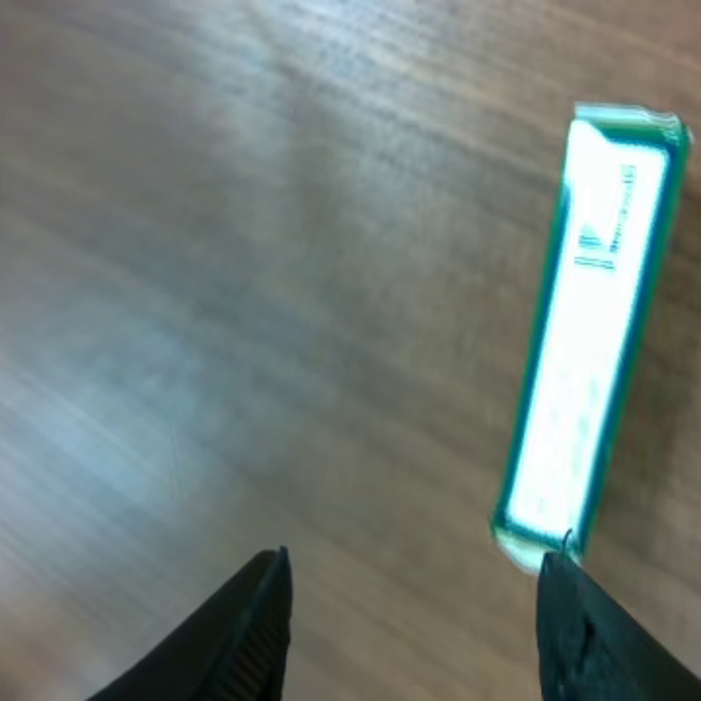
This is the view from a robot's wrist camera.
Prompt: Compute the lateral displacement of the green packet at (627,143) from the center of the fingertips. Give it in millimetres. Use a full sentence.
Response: In the left-right direction, the green packet at (627,143) is displaced from the claw by 43 mm to the right.

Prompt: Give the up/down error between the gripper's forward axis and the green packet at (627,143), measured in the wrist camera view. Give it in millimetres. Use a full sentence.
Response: The tool-frame vertical offset from the gripper line to the green packet at (627,143) comes out to 56 mm up.

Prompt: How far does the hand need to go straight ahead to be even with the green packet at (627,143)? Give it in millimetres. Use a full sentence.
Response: The forward distance from the fingertips along the gripper's axis to the green packet at (627,143) is 62 mm.

